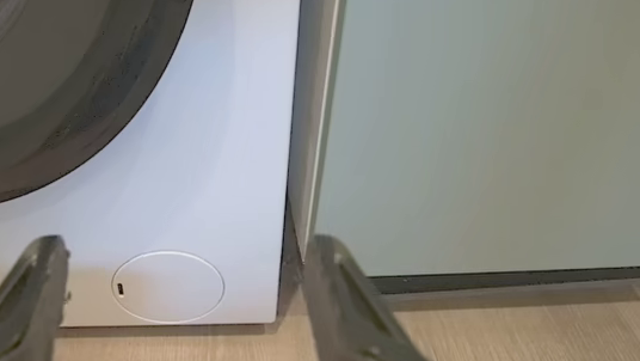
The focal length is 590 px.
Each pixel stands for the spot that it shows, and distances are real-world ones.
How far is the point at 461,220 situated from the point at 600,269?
7.70 inches

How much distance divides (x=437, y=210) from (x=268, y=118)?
20.4 centimetres

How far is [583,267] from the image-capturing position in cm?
68.5

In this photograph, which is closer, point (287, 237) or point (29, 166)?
point (29, 166)

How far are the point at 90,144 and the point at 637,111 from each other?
44.8 centimetres

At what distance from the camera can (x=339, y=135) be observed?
1.643 feet

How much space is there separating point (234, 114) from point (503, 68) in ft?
0.69

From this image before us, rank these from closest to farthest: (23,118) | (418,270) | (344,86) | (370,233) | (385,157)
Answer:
1. (23,118)
2. (344,86)
3. (385,157)
4. (370,233)
5. (418,270)

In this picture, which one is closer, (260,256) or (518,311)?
(260,256)

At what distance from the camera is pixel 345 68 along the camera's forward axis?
462 mm

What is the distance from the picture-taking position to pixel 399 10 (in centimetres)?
44.0

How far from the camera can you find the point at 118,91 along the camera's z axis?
1.232ft

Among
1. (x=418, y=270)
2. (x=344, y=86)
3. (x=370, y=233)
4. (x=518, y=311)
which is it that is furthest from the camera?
(x=518, y=311)

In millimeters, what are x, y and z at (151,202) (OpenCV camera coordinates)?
(-144, 20, 491)

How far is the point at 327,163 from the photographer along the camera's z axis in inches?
20.37

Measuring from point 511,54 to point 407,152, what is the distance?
109mm

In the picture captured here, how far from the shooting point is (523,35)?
1.568 feet

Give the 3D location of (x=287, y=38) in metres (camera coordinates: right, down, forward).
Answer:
(-0.023, -0.100, 0.421)

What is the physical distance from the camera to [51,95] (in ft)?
1.23

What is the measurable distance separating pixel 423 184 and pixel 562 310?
288 mm

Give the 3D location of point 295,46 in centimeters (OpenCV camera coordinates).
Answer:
(-1.8, -9.7, 42.9)

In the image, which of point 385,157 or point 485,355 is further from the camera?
point 485,355

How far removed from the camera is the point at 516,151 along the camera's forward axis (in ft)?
1.82
